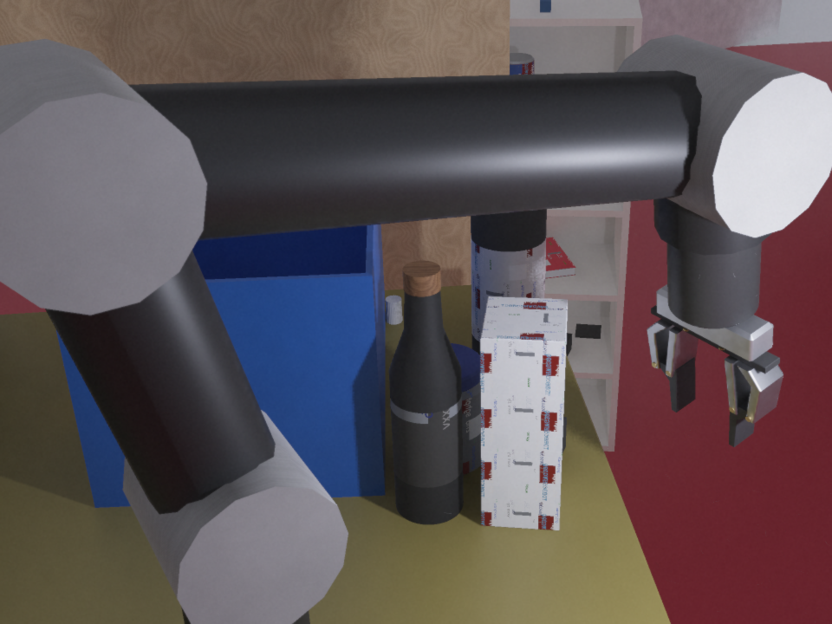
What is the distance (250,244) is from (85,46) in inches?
17.20

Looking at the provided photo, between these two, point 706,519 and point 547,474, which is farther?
point 706,519

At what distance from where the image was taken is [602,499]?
0.954m

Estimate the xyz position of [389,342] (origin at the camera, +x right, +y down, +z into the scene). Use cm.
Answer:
(-3.0, 3.4, 121.1)

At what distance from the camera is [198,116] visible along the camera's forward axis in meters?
0.522

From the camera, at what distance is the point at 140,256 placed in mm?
505

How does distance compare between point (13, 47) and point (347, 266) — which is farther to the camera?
point (347, 266)

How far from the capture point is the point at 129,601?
0.862 meters

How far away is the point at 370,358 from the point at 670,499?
1.635 metres

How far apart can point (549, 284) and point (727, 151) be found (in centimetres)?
176.5

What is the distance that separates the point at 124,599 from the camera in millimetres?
864

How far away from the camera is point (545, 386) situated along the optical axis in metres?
0.853

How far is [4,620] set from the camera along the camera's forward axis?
84.8 centimetres

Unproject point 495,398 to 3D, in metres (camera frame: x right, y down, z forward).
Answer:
(0.063, 0.069, 0.864)

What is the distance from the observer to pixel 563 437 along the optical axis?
39.71 inches

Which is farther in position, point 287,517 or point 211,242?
point 211,242

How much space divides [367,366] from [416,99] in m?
0.366

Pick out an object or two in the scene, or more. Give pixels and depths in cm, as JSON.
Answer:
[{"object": "box", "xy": [523, 411], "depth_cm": 86.6}]
